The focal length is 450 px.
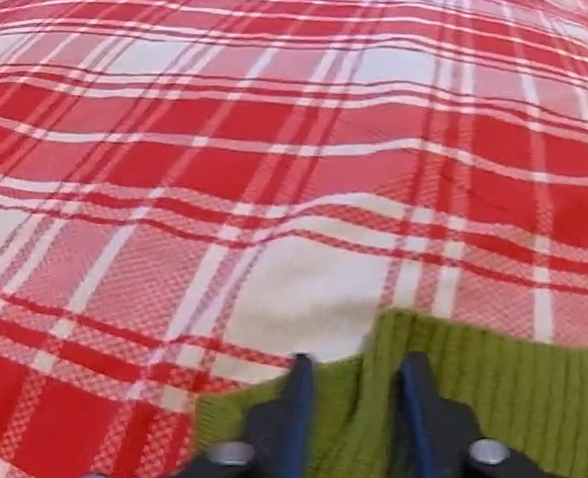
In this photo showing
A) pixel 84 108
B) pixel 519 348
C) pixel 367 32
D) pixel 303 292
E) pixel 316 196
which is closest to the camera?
pixel 519 348

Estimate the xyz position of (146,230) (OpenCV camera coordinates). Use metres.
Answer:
(-0.058, -0.003, 0.169)

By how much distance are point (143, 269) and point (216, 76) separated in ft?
0.46

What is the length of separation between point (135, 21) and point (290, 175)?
0.734ft

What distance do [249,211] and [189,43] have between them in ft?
0.56

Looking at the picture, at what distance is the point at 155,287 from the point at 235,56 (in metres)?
0.17

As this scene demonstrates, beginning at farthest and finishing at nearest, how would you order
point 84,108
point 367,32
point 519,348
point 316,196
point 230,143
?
point 367,32, point 84,108, point 230,143, point 316,196, point 519,348

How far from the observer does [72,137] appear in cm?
21.5

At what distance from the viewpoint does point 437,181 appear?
17.7 centimetres

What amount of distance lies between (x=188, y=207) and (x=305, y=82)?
0.354ft

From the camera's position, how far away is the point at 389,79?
0.23 meters

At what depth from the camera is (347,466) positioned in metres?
0.09

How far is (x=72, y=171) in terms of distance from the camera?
19.7 centimetres

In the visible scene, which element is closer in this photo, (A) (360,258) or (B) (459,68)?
(A) (360,258)

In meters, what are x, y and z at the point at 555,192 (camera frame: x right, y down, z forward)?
(0.115, -0.022, 0.176)

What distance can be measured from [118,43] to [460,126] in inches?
9.35

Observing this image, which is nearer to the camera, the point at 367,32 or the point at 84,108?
the point at 84,108

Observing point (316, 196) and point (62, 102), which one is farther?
point (62, 102)

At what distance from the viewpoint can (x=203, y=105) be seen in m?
0.23

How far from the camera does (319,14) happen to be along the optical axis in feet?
1.02

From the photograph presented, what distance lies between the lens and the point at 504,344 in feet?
0.39

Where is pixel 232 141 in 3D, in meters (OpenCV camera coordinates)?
(-0.030, -0.045, 0.207)

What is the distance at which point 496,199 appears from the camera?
17.2cm
